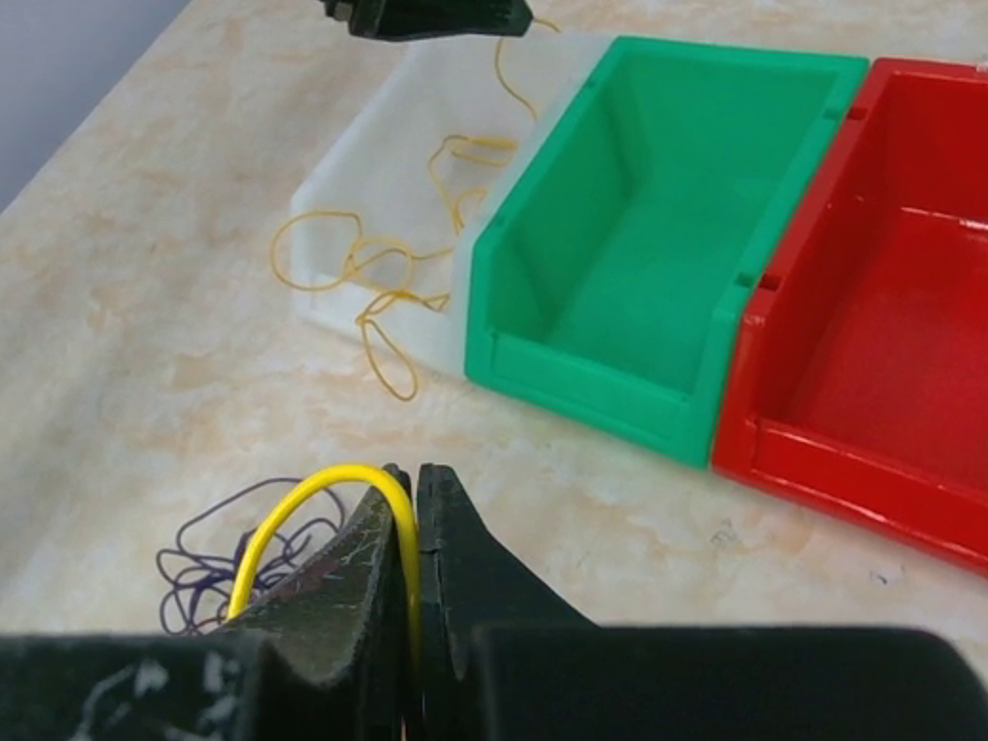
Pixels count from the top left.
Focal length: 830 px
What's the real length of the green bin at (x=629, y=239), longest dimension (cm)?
About 18.4 centimeters
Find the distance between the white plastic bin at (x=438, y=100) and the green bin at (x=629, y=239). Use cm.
About 14.3 centimeters
